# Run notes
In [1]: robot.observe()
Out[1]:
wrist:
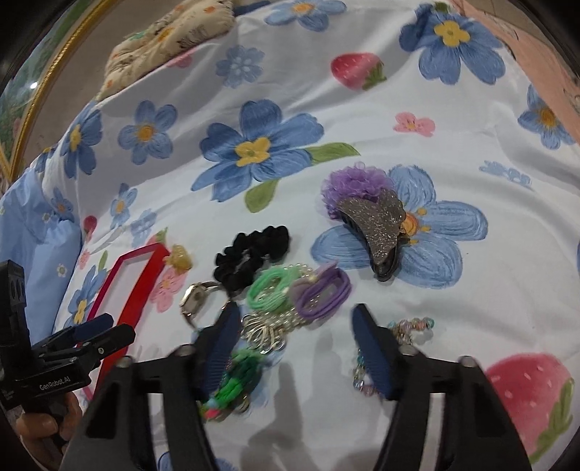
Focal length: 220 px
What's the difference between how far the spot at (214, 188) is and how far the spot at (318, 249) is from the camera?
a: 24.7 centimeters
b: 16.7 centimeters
b
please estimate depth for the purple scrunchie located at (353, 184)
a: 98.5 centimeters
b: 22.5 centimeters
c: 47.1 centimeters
b
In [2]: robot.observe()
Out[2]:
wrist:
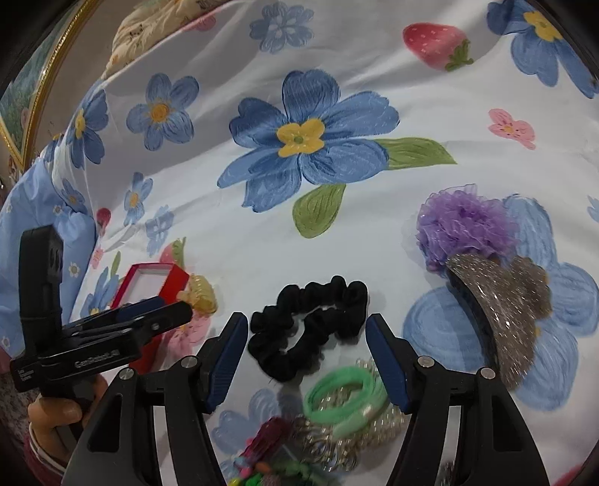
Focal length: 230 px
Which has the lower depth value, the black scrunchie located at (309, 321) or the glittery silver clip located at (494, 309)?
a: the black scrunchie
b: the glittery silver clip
b
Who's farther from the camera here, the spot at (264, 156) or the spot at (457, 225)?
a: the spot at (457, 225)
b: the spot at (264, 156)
b
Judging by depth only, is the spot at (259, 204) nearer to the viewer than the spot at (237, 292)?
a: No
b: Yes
a
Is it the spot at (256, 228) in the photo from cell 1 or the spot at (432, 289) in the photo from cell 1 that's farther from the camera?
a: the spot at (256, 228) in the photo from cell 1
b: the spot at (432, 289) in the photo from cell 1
a
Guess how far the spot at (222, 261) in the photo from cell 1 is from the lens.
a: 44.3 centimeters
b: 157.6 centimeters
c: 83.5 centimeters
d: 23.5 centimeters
d
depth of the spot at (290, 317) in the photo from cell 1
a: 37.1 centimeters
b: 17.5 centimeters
b
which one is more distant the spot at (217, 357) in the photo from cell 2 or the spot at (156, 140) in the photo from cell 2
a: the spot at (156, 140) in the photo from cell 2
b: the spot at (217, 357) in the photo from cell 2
a
